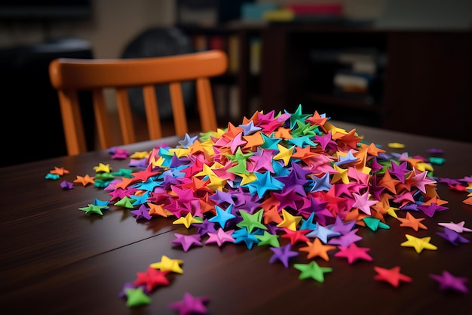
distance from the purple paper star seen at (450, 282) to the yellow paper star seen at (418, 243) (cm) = 7.8
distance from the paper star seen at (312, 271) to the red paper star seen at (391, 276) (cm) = 7.6
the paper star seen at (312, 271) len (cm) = 3.7
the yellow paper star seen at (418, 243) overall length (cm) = 3.7
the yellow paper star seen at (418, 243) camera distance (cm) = 73.4
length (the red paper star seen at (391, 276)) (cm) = 3.8
